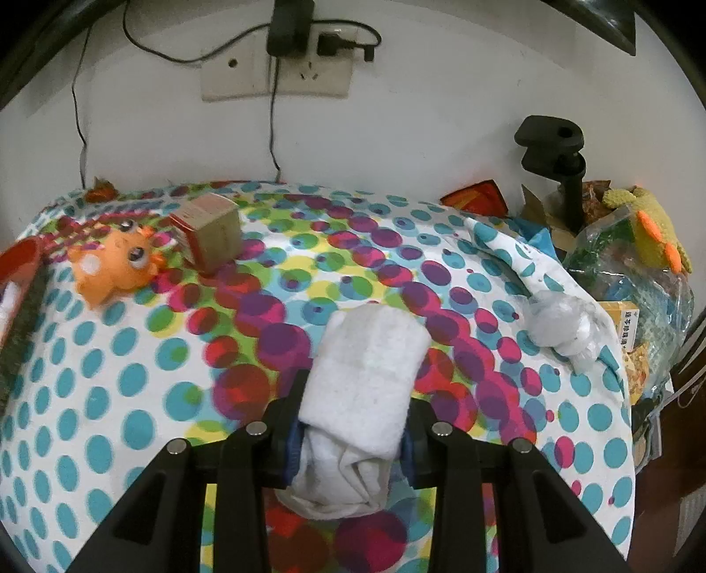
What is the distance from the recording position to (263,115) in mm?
238

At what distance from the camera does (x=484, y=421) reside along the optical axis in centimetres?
13.3

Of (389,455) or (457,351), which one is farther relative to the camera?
(457,351)

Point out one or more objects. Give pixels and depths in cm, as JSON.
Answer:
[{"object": "dotted tabletop", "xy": [133, 375], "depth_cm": 12.6}, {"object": "rolled white sock", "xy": [364, 379], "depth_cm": 8.1}]

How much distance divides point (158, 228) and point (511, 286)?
0.357 metres

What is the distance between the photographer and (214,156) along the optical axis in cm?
27.3

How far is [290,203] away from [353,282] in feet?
0.436

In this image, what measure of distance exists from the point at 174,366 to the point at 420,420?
14.0cm

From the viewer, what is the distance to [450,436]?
72mm

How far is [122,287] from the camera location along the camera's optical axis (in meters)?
0.157

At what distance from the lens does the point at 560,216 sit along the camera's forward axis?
286mm

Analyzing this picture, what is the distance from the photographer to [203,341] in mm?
150

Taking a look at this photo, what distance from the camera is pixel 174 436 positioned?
0.109m

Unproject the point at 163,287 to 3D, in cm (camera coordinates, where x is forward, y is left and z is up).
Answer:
(17.6, 14.4, 1.4)

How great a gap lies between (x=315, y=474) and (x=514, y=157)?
36.7 centimetres

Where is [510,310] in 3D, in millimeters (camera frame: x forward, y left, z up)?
(197, -135, -5)

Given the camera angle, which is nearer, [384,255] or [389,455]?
[389,455]

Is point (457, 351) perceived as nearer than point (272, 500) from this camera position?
No
